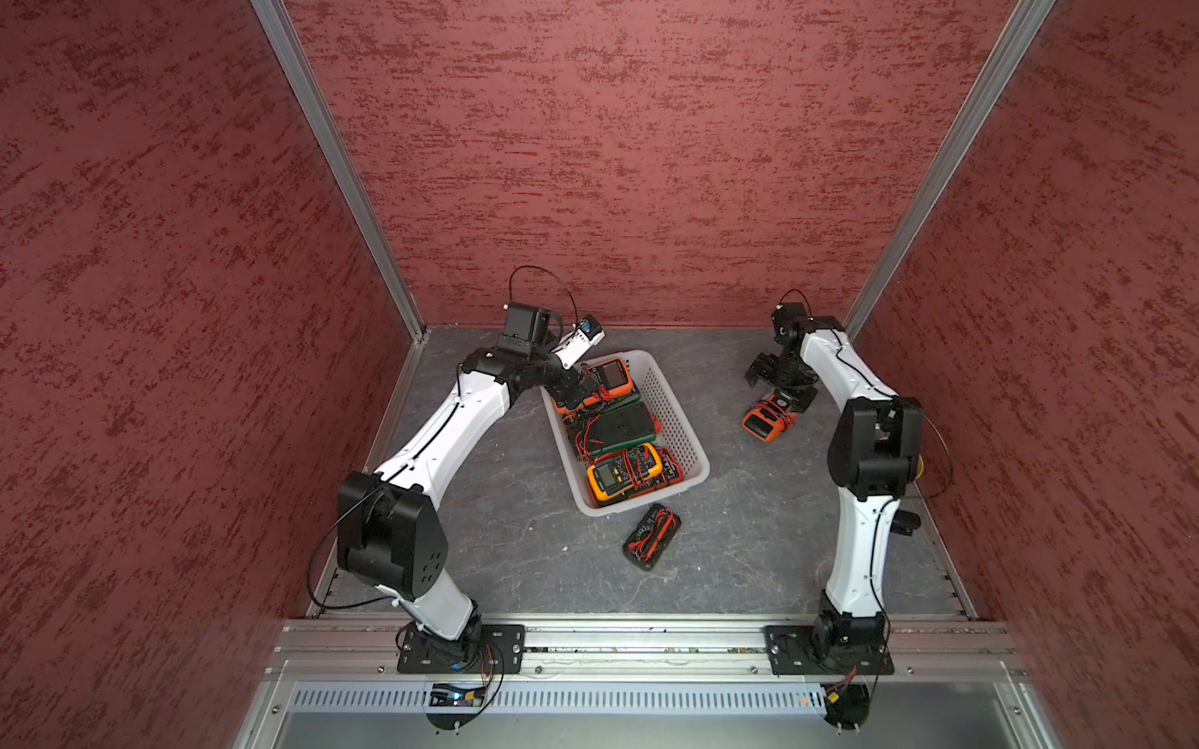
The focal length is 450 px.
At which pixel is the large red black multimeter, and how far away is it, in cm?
(656, 467), 87.7 cm
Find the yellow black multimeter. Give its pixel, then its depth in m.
(613, 474), 0.879 m
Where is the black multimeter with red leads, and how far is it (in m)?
(657, 525), 0.858 m
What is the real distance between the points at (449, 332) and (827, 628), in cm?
106.7
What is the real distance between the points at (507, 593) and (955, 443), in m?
0.91
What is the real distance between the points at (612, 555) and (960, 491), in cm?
68.6
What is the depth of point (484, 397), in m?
0.56
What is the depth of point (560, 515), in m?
0.90
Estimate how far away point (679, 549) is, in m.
0.86
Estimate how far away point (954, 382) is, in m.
0.90
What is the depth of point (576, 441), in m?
0.90
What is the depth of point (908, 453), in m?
0.59
